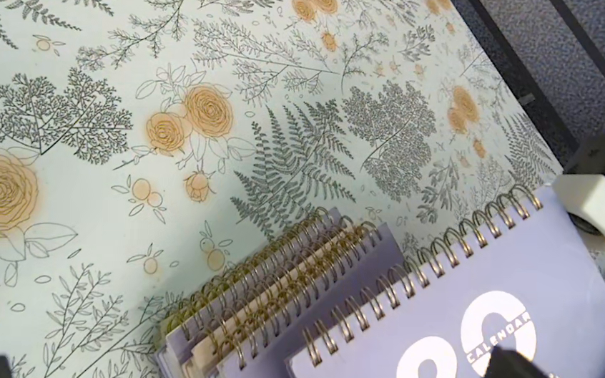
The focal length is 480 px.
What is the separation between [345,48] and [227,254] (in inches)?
10.04

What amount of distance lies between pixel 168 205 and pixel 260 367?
0.107 metres

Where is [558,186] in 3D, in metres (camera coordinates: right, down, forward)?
(0.129, -0.004, 0.267)

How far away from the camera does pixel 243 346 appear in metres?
0.237

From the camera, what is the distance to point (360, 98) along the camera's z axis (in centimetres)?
46.3

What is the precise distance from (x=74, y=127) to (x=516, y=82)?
0.655 metres

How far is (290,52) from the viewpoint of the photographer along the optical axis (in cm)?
42.0

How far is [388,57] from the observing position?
0.524 meters

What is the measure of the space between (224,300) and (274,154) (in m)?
0.129

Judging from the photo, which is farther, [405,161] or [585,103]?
[585,103]

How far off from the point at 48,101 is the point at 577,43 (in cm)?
67.7

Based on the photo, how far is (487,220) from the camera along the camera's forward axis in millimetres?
251

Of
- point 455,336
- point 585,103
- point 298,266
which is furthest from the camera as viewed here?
point 585,103

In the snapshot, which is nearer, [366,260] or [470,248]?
[470,248]

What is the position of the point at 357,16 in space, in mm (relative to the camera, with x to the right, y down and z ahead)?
(60, -178, 515)

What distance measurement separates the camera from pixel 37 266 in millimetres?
236

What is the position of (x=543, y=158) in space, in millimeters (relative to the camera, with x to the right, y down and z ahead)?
(309, -44, 673)

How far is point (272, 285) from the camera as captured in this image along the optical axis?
0.280m

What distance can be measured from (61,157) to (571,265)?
0.268 meters

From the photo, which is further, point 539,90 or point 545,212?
point 539,90

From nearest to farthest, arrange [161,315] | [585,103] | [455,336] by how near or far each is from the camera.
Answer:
1. [455,336]
2. [161,315]
3. [585,103]

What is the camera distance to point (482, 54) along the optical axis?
2.234 feet

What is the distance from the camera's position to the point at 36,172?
247 millimetres
